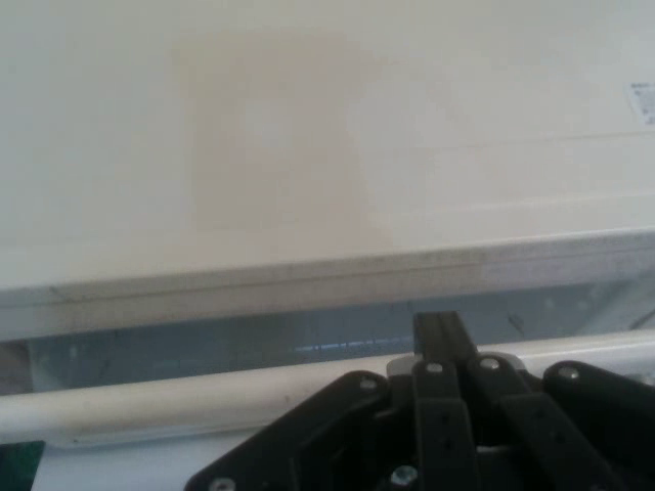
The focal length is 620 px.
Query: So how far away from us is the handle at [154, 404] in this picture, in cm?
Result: 25.0 cm
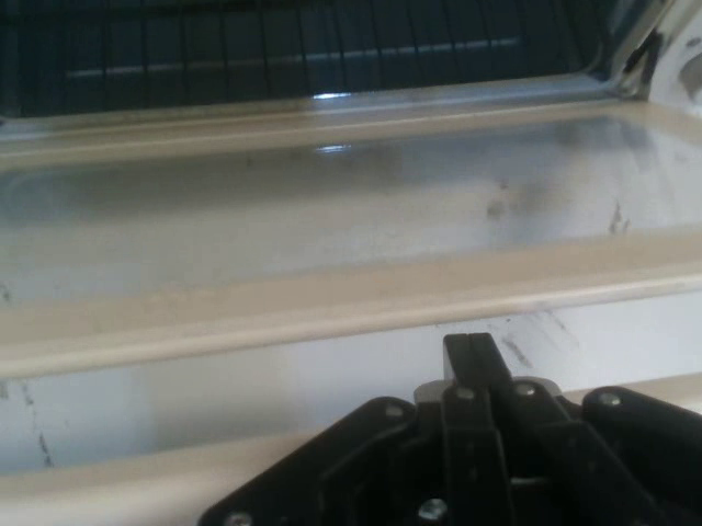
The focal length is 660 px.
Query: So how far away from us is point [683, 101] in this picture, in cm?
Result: 40.9 cm
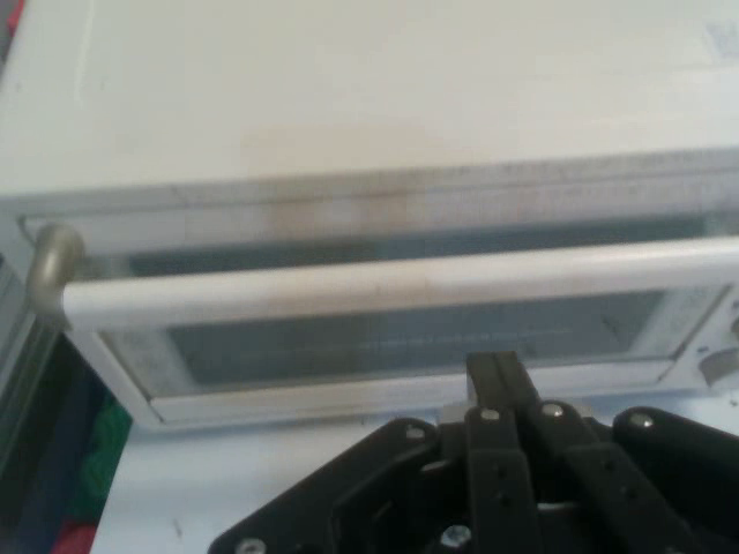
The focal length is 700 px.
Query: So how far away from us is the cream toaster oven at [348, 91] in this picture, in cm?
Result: 35.9 cm
